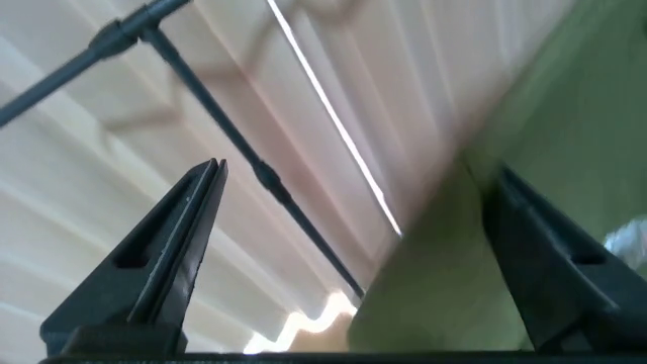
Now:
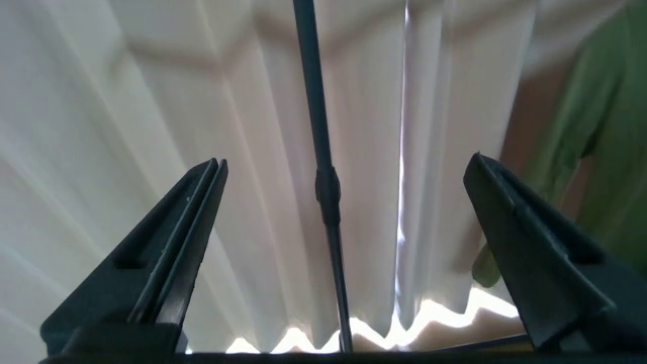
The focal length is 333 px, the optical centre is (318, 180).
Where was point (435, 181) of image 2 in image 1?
[384, 134]
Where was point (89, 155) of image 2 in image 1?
[116, 205]
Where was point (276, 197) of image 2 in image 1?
[262, 191]
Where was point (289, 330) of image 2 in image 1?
[332, 294]
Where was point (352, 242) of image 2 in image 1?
[343, 206]
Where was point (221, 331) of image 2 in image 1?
[276, 310]
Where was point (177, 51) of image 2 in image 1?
[139, 114]
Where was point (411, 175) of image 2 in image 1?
[356, 137]
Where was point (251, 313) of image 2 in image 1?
[289, 288]
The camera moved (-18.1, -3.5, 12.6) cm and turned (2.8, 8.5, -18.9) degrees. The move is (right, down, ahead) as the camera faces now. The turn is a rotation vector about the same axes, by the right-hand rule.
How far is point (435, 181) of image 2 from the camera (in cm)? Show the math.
Same point in image 1: (384, 134)
Lens distortion: small
With the camera's turn undone = (384, 134) rotated by (-2.8, -8.5, 18.9) degrees = (343, 166)
Disparity in x = 343 - 435 = -92 px
Pixels from centre = 343 - 318 = 25 px
Depth = (focal length * move right - pixels from centre * move ahead) / disparity = (333 * (-18.1) - 25 * 12.6) / (-92) = (-6027.3 - 315) / (-92) = -6342.3 / (-92) = 68.9 cm
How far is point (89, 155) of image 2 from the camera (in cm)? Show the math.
Same point in image 1: (116, 205)
Lens distortion: small
With the camera's turn undone = (116, 205) rotated by (-2.8, -8.5, 18.9) degrees = (42, 142)
Disparity in x = 42 - 89 = -47 px
Pixels from centre = 42 - 318 = -276 px
Depth = (focal length * move right - pixels from centre * move ahead) / disparity = (333 * (-18.1) - (-276) * 12.6) / (-47) = (-6027.3 - (-3477.6)) / (-47) = -2549.7 / (-47) = 54.2 cm
